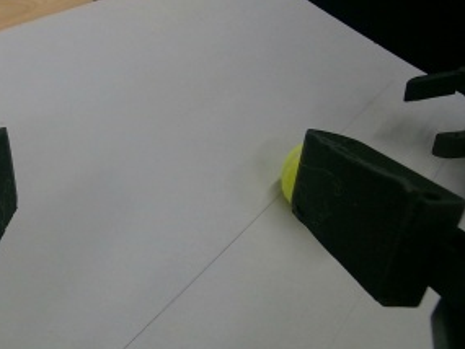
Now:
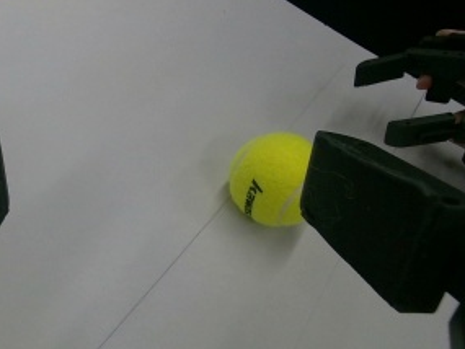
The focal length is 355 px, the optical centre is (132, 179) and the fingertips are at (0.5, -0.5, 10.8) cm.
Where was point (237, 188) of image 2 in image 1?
[289, 184]
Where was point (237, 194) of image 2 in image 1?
[289, 190]
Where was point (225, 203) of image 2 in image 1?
[276, 198]
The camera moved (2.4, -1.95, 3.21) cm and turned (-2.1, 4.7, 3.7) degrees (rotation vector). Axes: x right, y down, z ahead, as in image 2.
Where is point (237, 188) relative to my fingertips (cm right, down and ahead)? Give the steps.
In image 1: (289, 184)
Lens distortion: small
With the camera's turn undone = (289, 184) rotated by (2.1, -4.7, -3.7) degrees = (255, 162)
Shift in y = 162 - 188 = -26 px
Pixels from centre = 162 - 179 = -17 px
Depth = (focal length * move down - pixels from centre * move ahead) / shift = (355 * (-1.95) - (-17) * 3.21) / (-26) = (-692.25 - (-54.57)) / (-26) = -637.68 / (-26) = 24.5 cm
Right of the camera = (x - centre x) * depth / focal length = (237 - 132) * 24.5 / 355 = 7.2 cm
Down from the camera = (y - centre y) * depth / focal length = (188 - 179) * 24.5 / 355 = 0.6 cm
From the fingertips = (right, down, depth) - fingertips = (7.2, 0.6, 24.5) - (0.5, -0.5, 10.8) = (6.7, 1.1, 13.7) cm
Is that point where the fingertips would close? no
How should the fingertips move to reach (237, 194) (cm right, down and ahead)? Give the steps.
In image 1: (289, 190)
Lens distortion: small
With the camera's turn undone = (289, 190) rotated by (2.1, -4.7, -3.7) degrees = (255, 168)
Shift in y = 168 - 194 = -26 px
Pixels from centre = 168 - 179 = -11 px
Depth = (focal length * move down - pixels from centre * move ahead) / shift = (355 * (-1.95) - (-11) * 3.21) / (-26) = (-692.25 - (-35.31)) / (-26) = -656.94 / (-26) = 25.3 cm
Right of the camera = (x - centre x) * depth / focal length = (237 - 132) * 25.3 / 355 = 7.5 cm
Down from the camera = (y - centre y) * depth / focal length = (194 - 179) * 25.3 / 355 = 1.1 cm
From the fingertips = (right, down, depth) - fingertips = (7.5, 1.1, 25.3) - (0.5, -0.5, 10.8) = (7.0, 1.6, 14.5) cm
Is that point where the fingertips would close? no
